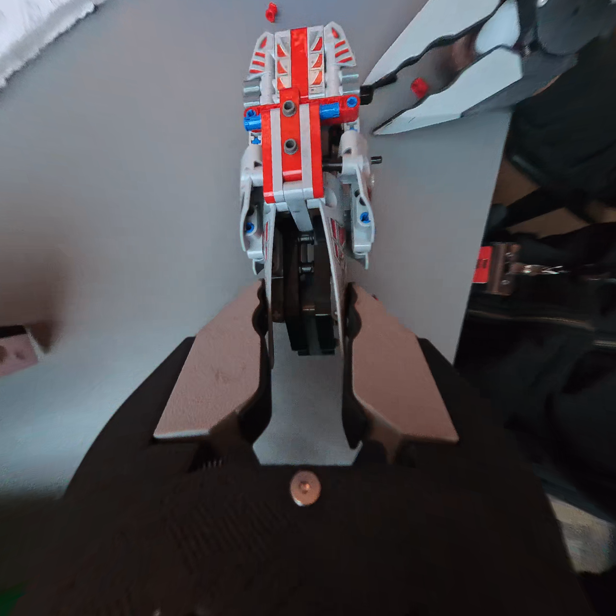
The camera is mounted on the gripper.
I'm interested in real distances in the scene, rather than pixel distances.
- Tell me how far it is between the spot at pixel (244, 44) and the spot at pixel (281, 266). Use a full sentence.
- The 3D distance between the spot at pixel (244, 44) and the spot at pixel (281, 266) comes to 20.0 cm.
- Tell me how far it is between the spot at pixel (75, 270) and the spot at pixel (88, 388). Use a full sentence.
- The 3D distance between the spot at pixel (75, 270) and the spot at pixel (88, 388) comes to 7.4 cm.
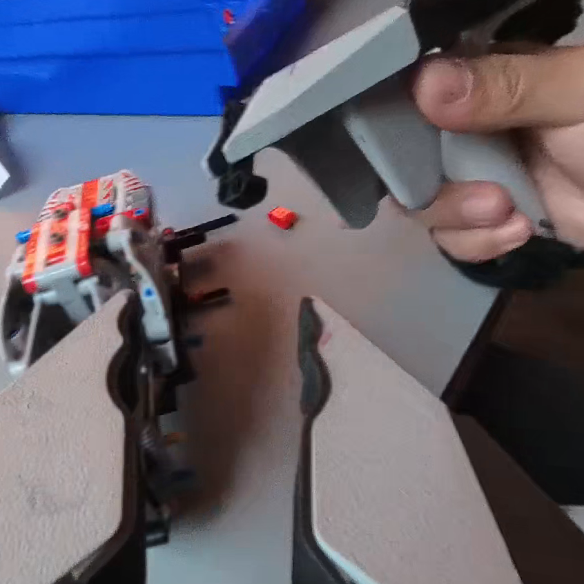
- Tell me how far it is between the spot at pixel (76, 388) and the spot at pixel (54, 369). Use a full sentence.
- The 3D distance between the spot at pixel (76, 388) and the spot at pixel (54, 369) comes to 0.8 cm.
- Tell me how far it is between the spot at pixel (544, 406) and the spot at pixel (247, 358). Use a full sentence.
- The 3D distance between the spot at pixel (544, 406) and the spot at pixel (247, 358) comes to 19.2 cm.
